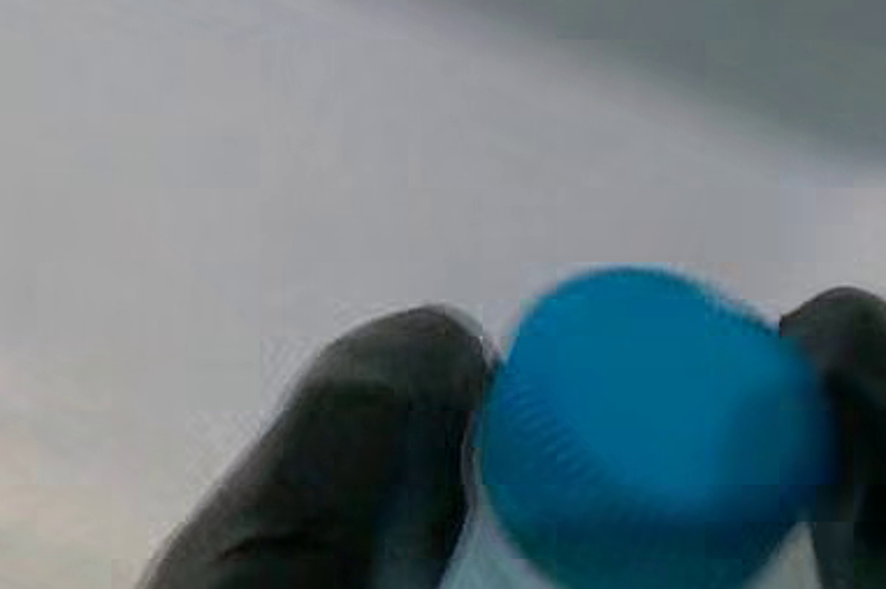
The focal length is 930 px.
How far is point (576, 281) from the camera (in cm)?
9.0
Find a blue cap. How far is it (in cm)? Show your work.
Position in the image: (652, 455)
Edge pixels: (500, 371), (799, 520)
Span in the image = √((799 − 500)² + (520 − 371)²) = 334 px
True span ≈ 2.9 cm
Depth = focal length × true span / span in the image = 930 × 2.9 / 334 = 8.1 cm
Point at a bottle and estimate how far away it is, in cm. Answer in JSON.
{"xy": [585, 583], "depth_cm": 8.3}
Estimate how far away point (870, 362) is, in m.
0.09
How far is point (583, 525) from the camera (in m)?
0.08
